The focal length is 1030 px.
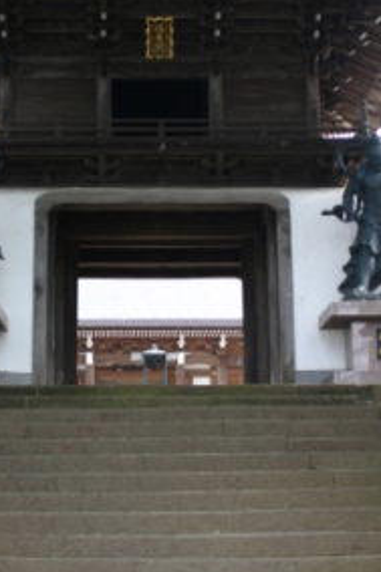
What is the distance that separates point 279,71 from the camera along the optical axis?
1291 centimetres

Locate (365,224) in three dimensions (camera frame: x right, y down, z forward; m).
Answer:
(1.97, -0.69, 11.61)

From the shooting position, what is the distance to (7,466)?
7625mm

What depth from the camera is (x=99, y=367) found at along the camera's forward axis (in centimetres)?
2417

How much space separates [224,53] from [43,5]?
231 cm

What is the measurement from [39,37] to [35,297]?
3.33 m

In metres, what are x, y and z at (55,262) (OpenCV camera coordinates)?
(-1.84, -0.31, 13.87)

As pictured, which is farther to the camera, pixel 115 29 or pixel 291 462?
pixel 115 29

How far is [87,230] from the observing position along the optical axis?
560 inches

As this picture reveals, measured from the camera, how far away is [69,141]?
12148 millimetres

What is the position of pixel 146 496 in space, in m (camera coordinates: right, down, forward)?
(-0.31, 1.46, 7.08)

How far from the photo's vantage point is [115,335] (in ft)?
77.7

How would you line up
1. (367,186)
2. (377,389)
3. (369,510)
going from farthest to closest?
(367,186), (377,389), (369,510)

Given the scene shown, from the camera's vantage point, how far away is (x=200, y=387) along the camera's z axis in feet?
32.5

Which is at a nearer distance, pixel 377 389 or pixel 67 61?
pixel 377 389

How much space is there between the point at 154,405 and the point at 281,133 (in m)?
4.62

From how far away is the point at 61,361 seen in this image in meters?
13.9

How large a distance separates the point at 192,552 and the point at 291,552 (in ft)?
2.06

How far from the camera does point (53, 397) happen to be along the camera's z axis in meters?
9.59

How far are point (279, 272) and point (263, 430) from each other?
168 inches

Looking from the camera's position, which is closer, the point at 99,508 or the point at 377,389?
the point at 99,508

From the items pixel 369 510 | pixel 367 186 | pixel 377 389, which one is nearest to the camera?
pixel 369 510

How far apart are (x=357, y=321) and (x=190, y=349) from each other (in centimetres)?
1262
